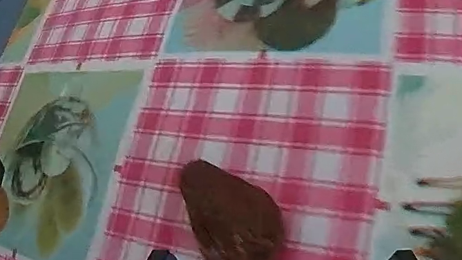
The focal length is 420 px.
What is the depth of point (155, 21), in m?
0.230
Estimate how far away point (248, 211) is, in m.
0.145
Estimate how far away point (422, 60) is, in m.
0.173
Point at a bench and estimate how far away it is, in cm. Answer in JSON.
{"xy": [274, 117], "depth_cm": 18.5}
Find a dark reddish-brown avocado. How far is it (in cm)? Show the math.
Position in the image: (233, 221)
Edges: (191, 229), (275, 201)
Span in pixels = √((275 − 191)² + (229 − 201)²) = 89 px
True span ≈ 3.2 cm
Distance = focal length × true span / span in pixels = 420 × 3.2 / 89 = 15.1 cm
